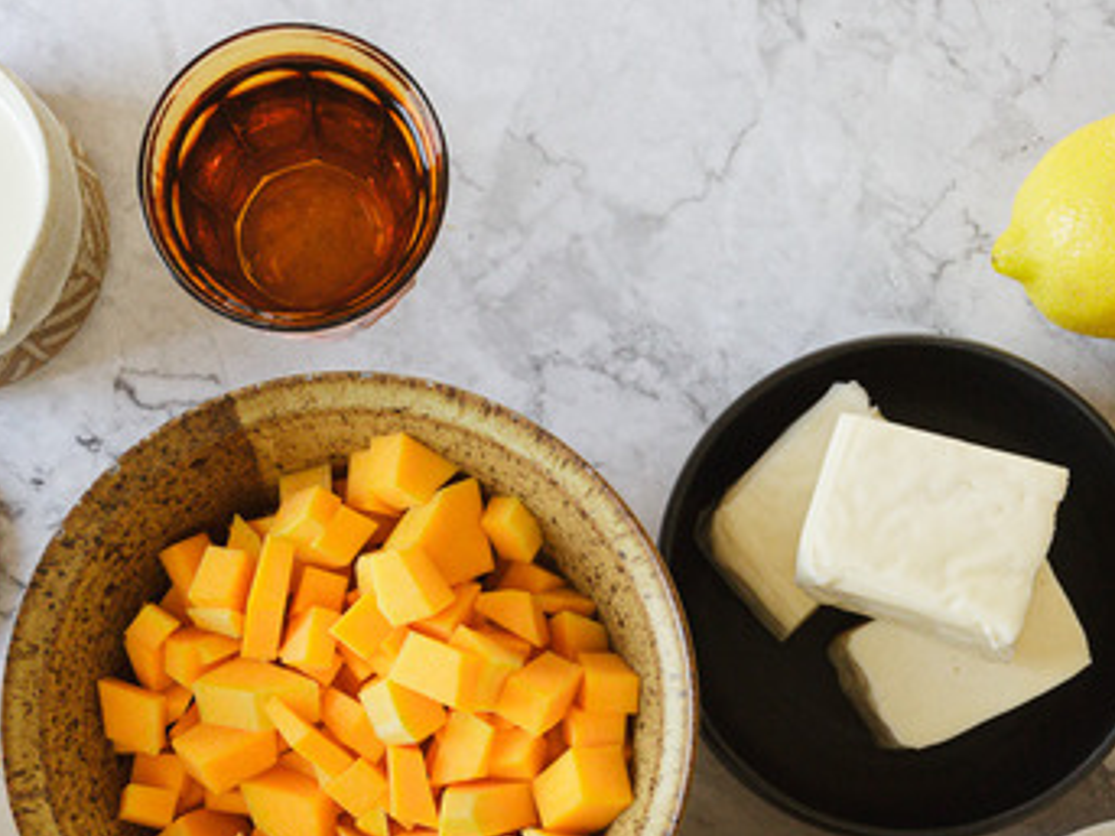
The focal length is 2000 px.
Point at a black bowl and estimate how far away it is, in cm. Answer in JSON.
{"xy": [798, 674], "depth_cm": 61.3}
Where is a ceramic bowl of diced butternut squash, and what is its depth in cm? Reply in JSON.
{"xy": [349, 720], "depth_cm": 54.0}
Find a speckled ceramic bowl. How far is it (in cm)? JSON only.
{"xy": [131, 577], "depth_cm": 54.0}
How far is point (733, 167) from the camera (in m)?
0.64
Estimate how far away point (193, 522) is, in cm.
54.9
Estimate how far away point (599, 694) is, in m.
0.54
